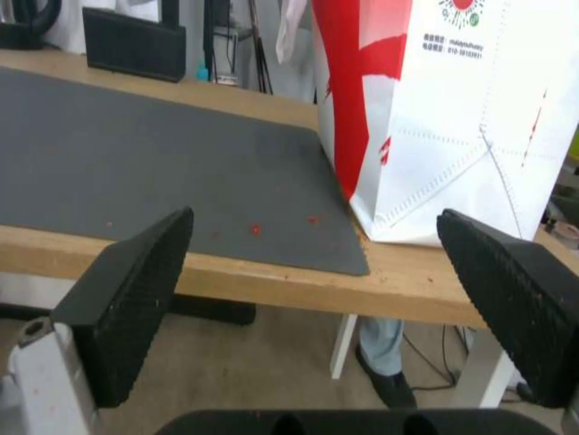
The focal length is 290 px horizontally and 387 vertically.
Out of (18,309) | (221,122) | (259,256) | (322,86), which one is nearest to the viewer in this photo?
(259,256)

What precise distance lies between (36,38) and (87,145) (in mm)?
555

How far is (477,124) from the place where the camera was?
28.5 centimetres

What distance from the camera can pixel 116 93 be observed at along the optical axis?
55.7cm

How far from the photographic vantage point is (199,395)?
1.065 m

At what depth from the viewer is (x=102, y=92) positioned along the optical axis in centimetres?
54.6

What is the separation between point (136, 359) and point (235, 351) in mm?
1232

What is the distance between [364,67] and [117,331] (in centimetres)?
28.5

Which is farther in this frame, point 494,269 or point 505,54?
point 505,54

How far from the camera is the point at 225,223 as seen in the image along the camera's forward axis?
29.0 centimetres

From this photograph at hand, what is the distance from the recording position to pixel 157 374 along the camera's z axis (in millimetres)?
1084

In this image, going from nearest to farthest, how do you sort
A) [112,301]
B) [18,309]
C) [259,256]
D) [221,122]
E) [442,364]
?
[112,301] → [259,256] → [221,122] → [18,309] → [442,364]

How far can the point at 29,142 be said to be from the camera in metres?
0.337

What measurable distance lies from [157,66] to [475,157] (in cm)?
69.8

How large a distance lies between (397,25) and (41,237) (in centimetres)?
33.1

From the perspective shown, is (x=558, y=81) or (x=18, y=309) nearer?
(x=558, y=81)

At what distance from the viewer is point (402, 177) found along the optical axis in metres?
0.300

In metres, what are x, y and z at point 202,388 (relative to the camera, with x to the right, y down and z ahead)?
(-0.325, 0.474, 1.085)

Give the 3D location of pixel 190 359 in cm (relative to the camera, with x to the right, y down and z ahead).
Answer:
(-39.4, 42.0, 115.8)

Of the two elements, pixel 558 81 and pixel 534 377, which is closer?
pixel 534 377

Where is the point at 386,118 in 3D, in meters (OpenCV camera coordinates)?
(0.095, -0.074, 0.289)

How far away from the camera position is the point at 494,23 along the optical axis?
0.264 m

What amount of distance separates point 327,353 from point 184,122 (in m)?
1.073
